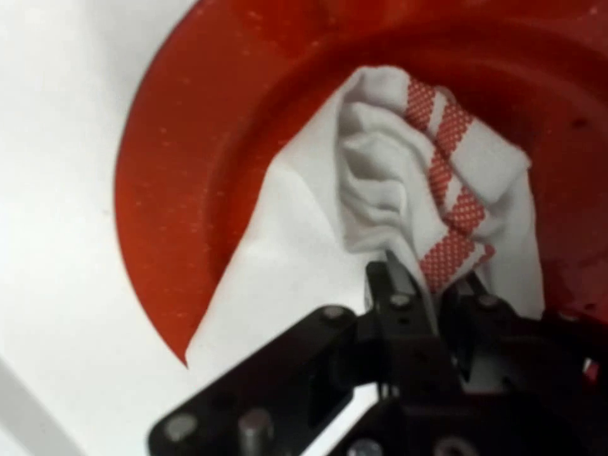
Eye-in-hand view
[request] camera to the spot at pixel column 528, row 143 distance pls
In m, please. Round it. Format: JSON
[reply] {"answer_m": 0.17}
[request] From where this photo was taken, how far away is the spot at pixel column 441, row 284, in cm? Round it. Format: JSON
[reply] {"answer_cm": 14}
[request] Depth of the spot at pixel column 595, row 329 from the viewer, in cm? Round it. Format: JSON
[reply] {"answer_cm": 11}
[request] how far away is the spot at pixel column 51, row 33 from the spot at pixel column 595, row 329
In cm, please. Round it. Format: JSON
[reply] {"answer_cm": 20}
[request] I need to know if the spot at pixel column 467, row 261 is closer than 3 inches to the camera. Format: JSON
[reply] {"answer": false}
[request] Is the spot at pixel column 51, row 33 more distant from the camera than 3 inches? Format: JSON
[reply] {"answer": true}
